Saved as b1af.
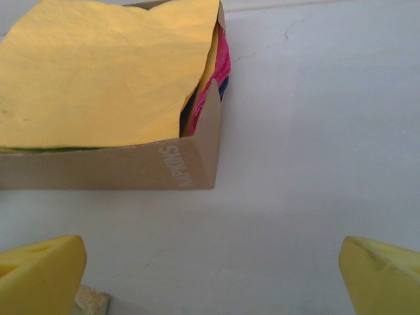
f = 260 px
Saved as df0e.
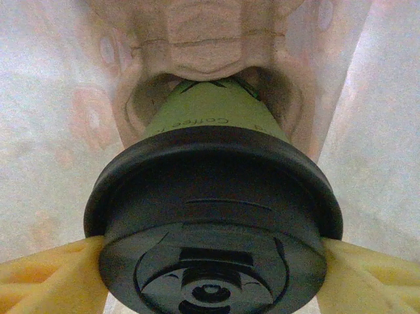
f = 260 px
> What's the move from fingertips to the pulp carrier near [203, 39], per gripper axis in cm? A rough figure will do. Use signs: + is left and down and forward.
+0, -7, +6
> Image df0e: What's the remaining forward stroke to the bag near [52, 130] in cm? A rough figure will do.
3
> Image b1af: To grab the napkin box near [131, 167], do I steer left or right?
left
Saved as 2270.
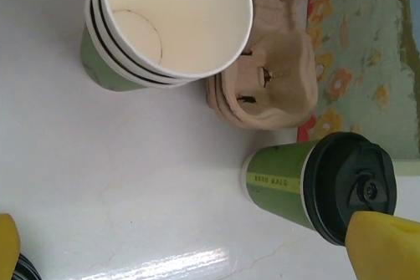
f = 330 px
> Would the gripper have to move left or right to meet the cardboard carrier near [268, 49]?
right
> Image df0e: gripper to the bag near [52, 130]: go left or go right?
left
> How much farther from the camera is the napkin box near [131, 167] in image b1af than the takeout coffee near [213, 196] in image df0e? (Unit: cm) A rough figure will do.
11
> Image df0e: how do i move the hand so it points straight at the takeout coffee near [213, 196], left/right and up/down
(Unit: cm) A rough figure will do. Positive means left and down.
+0, -3
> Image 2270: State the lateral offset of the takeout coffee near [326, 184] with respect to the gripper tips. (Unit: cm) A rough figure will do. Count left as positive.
-11
